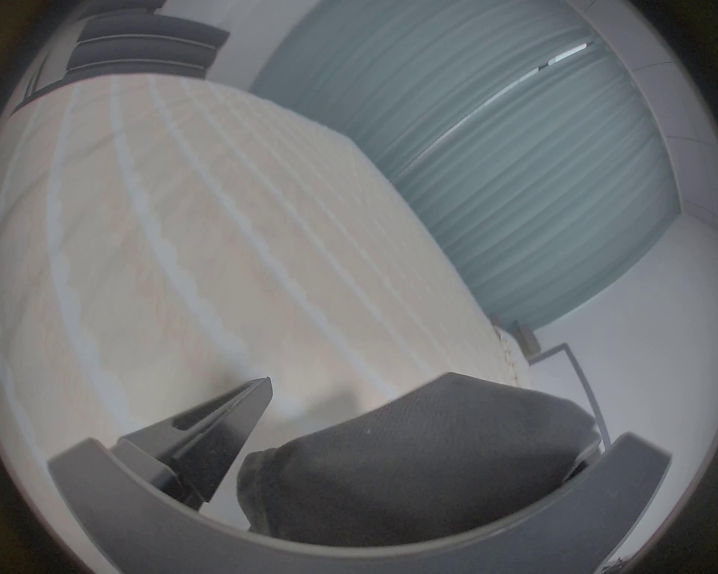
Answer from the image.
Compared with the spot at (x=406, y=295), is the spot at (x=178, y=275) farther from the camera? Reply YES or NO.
NO
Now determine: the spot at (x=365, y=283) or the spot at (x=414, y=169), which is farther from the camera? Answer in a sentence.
It would be the spot at (x=414, y=169).
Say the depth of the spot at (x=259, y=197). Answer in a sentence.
Its depth is about 19.4 centimetres.
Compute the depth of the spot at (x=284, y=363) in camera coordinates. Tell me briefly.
13.0 centimetres, roughly.
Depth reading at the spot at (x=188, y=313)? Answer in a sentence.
It's about 9.8 centimetres away.
